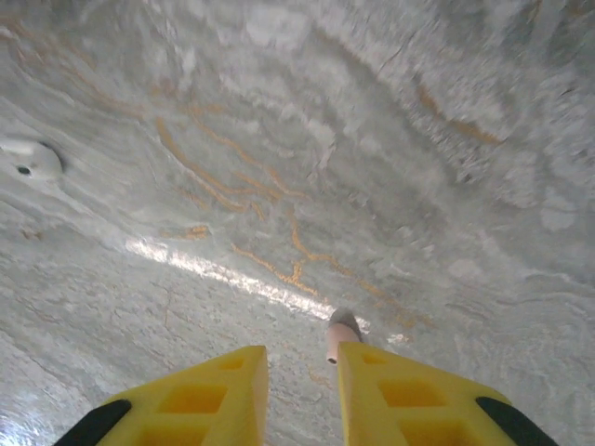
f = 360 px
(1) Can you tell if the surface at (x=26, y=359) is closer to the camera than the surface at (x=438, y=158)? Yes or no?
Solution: No.
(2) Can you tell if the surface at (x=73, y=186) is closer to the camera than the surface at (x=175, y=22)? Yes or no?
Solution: No.
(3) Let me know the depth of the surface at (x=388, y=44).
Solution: 5.1 inches.
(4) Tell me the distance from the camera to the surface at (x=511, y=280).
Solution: 5.6 inches.
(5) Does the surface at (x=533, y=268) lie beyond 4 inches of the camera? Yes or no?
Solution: Yes.
